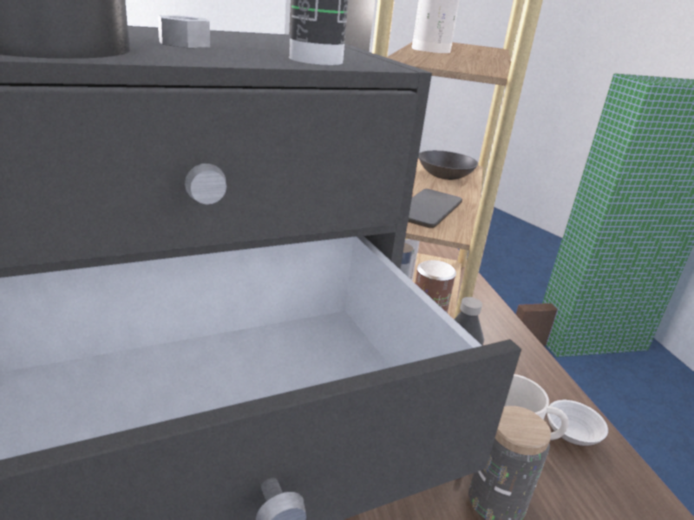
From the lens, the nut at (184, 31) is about 43.5 cm away.
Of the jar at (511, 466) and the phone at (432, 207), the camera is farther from the phone.
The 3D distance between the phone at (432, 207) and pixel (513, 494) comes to 46.7 cm.
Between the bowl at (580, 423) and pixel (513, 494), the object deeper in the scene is the bowl at (580, 423).
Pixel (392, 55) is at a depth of 81.8 cm.
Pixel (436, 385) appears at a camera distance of 34.4 cm.
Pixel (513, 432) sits 64.7 cm from the camera.
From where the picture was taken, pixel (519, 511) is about 68.0 cm away.
